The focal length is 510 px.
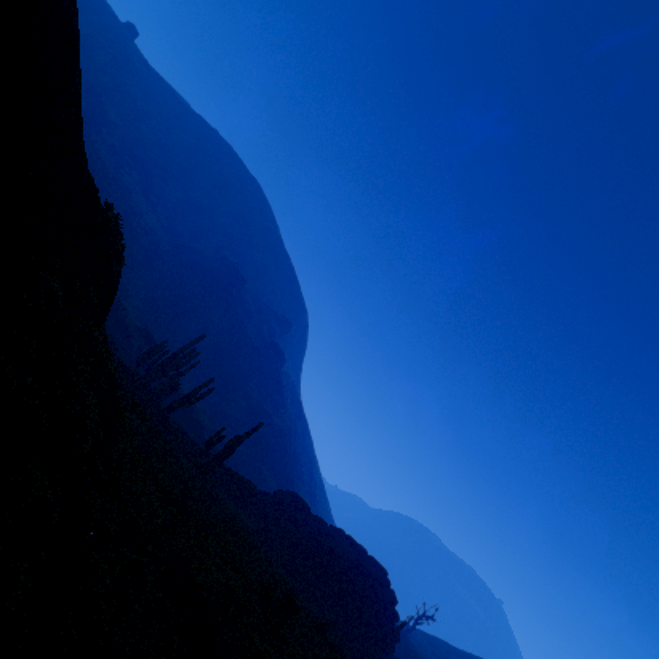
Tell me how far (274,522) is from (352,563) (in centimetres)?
613

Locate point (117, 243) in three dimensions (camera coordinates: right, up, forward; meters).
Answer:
(-4.02, 1.60, 10.70)

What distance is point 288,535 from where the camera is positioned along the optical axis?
3415cm

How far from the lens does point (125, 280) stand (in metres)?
66.5

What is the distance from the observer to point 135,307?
64.9 metres

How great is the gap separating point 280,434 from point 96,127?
51211 mm

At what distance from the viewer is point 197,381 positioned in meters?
68.1

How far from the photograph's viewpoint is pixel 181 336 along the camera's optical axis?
69.7 meters

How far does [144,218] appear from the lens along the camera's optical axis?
80.1m

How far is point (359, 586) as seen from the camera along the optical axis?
3248cm

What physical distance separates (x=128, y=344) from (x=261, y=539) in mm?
27197

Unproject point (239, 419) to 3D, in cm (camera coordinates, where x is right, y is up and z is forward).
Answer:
(-1162, -1206, 6869)

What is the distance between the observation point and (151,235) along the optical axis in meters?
79.1

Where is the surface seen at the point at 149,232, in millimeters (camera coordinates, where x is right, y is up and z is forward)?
(-25349, 13535, 79047)

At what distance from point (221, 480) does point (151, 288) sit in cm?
4375

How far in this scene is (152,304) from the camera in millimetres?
69183

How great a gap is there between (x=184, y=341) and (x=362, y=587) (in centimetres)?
4502

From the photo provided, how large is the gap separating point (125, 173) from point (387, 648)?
7396cm
